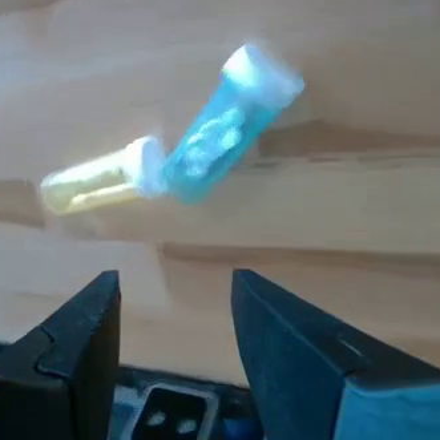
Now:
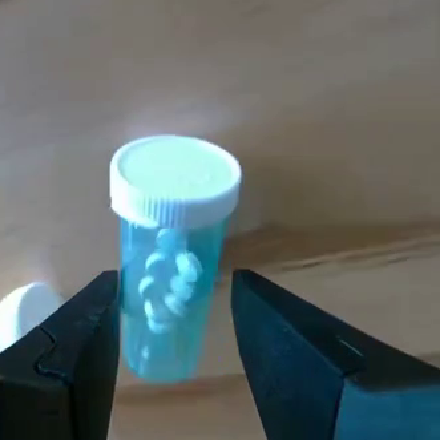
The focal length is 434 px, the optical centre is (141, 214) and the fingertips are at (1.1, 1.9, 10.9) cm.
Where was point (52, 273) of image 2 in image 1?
[162, 131]
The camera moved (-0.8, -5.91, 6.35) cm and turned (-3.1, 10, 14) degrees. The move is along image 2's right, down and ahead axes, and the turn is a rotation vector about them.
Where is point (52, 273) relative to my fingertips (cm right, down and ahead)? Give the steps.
In image 1: (162, 131)
Lens distortion: small
Without the rotation = (162, 131) rotated by (3.1, -10, -14) degrees = (62, 112)
Parallax in y = 112 - 273 = -161 px
Pixels from centre = 112 - 214 = -102 px
Depth = (focal length * move down - pixels from centre * move ahead) / parallax = (434 * (-5.91) - (-102) * 6.35) / (-161) = (-2564.94 - (-647.7)) / (-161) = -1917.24 / (-161) = 11.9 cm
Right of the camera = (x - centre x) * depth / focal length = (52 - 141) * 11.9 / 434 = -2.4 cm
Down from the camera = (y - centre y) * depth / focal length = (273 - 214) * 11.9 / 434 = 1.6 cm
From the fingertips = (right, down, depth) - fingertips = (-2.4, 1.6, 11.9) - (1.1, 1.9, 10.9) = (-3.5, -0.3, 1.0) cm
Is that point where the fingertips would close? maybe
